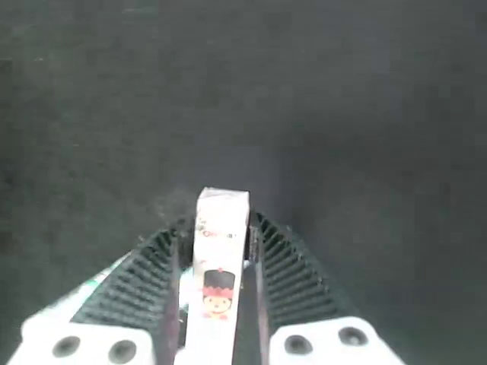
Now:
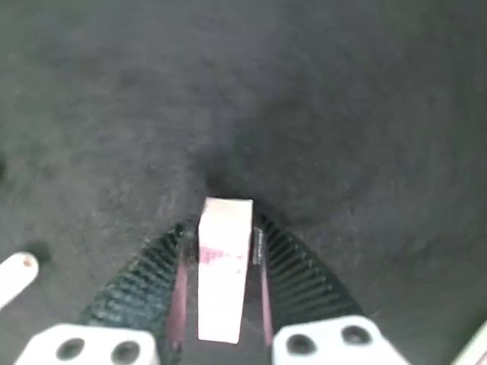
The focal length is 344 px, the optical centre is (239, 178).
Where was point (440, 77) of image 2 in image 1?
out of view
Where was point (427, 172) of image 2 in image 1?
out of view
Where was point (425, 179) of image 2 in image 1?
out of view
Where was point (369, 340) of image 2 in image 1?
on the gripper
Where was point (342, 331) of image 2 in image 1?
on the gripper
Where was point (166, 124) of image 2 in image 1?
[364, 276]
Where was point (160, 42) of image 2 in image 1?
[379, 235]
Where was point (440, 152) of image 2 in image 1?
out of view
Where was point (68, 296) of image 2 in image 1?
out of view
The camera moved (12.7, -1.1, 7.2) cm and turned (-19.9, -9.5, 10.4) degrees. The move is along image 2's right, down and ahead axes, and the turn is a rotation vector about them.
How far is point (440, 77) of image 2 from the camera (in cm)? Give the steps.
Same point in image 1: out of view, so can't triangulate
Depth ≈ 9.9 cm
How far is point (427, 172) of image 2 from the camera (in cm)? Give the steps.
Same point in image 1: out of view, so can't triangulate
Depth ≈ 11.4 cm
